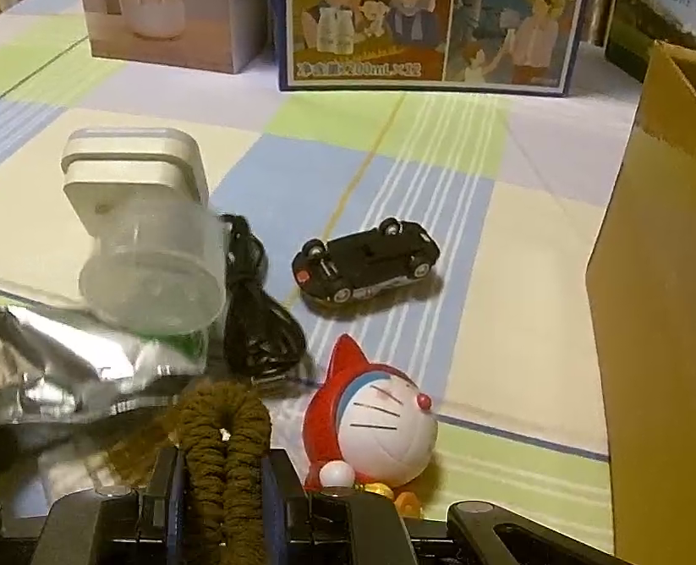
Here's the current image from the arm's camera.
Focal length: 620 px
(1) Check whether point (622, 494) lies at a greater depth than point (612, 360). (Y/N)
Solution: N
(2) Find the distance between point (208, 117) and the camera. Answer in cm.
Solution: 39.7 cm
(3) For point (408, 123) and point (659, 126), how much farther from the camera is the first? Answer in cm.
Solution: 18.5 cm
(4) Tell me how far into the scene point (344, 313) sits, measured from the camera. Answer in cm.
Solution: 28.0 cm
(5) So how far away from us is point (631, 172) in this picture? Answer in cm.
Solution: 25.1 cm
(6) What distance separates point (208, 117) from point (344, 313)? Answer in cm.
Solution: 19.0 cm
